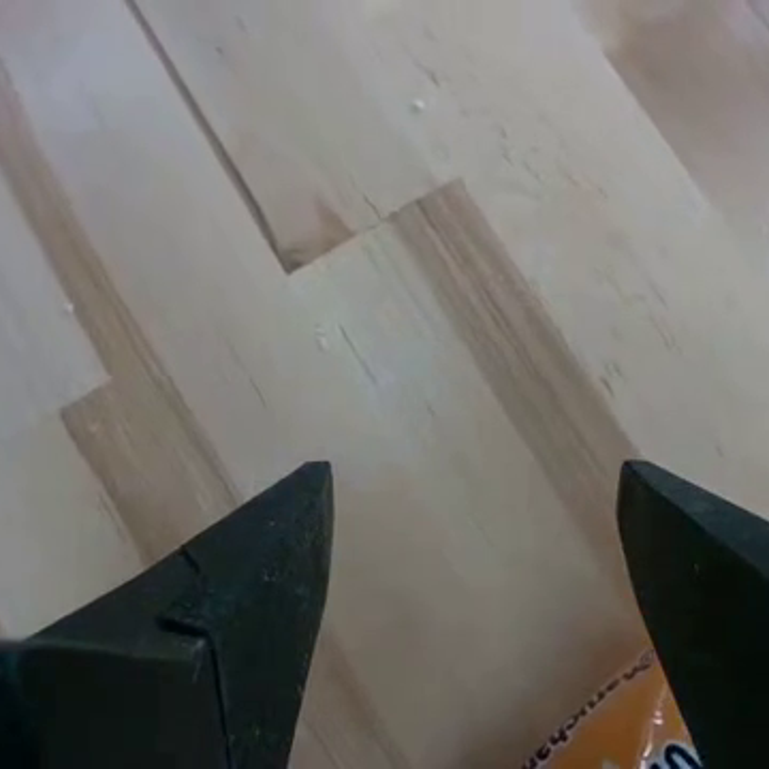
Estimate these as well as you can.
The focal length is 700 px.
To face the yellow packet head-on, the hand should translate 27mm to the right and 51mm down.
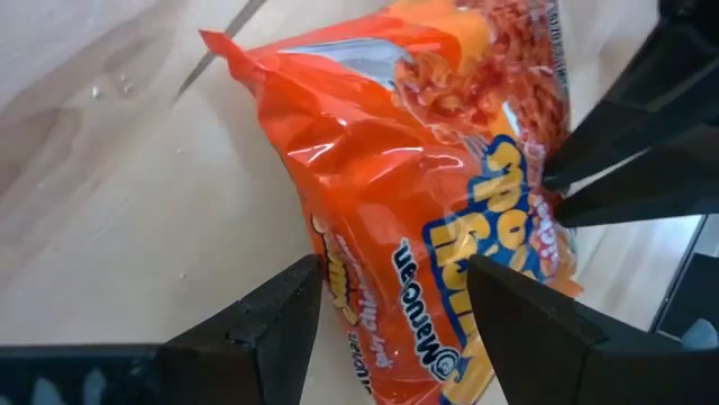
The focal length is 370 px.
To face the orange Maruchan noodle packet head-on, the hand should translate 3mm to the right and 49mm up.
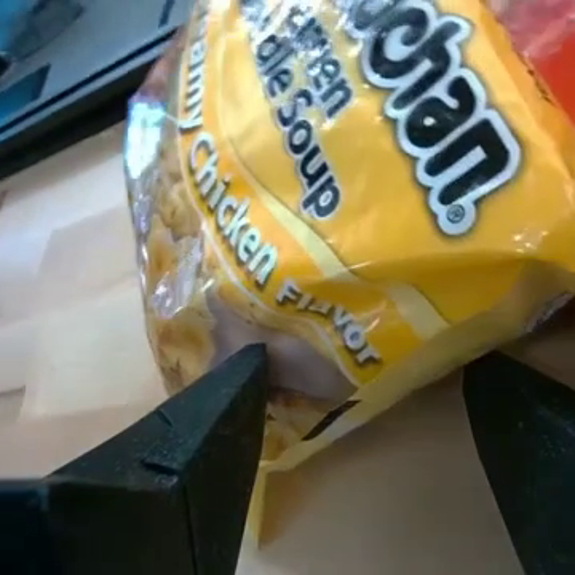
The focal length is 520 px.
To face the packet at pixel column 376, row 216 head-on, the hand should translate 3mm to the left and 37mm up.
